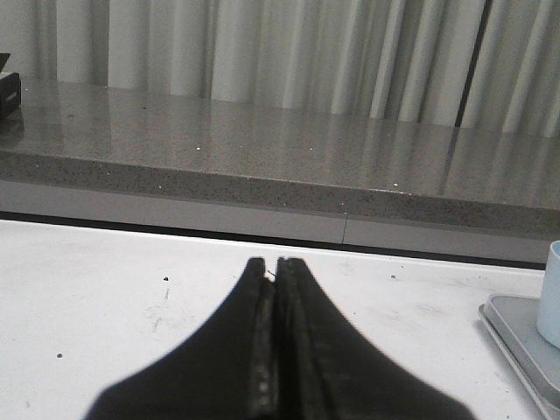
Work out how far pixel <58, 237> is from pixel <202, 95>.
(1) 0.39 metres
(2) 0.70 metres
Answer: 2
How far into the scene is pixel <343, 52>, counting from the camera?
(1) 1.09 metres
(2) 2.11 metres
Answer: 1
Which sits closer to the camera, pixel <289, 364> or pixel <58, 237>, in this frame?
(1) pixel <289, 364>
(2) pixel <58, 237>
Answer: 1
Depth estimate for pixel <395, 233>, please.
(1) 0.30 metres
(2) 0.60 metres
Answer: 2
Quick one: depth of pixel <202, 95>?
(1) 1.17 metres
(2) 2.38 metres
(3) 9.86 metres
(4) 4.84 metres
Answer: 1
